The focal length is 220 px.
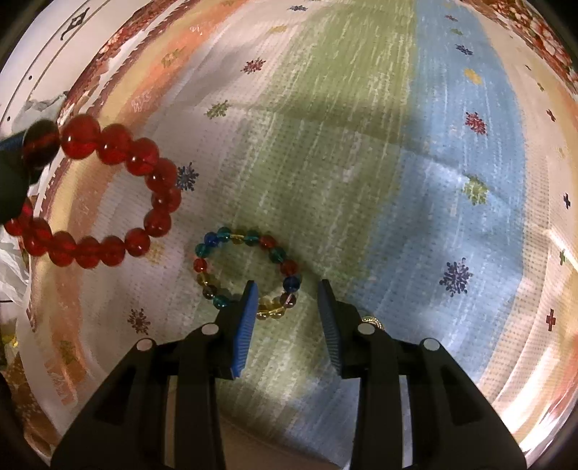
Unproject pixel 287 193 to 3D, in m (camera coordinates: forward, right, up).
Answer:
(0.128, -0.001, 0.024)

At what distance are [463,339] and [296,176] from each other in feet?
0.481

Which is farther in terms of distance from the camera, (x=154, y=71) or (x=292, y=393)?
(x=154, y=71)

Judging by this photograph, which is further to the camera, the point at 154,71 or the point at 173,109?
the point at 154,71

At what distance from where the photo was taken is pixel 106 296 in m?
0.143

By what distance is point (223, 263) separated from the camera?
13.2 centimetres

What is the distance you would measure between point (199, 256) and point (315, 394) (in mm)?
113

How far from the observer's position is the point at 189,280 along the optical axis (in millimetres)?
134

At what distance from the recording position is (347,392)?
105mm

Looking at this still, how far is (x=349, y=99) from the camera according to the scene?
0.128 m

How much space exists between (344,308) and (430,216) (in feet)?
0.243

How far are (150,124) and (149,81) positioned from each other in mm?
93

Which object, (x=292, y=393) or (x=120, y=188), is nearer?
(x=292, y=393)

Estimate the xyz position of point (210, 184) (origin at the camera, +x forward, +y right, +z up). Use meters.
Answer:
(0.139, -0.052, 0.033)

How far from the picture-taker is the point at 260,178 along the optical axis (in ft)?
0.436

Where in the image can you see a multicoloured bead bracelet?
[246, 268]

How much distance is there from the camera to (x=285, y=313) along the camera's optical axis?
0.120m

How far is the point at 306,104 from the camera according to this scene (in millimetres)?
134
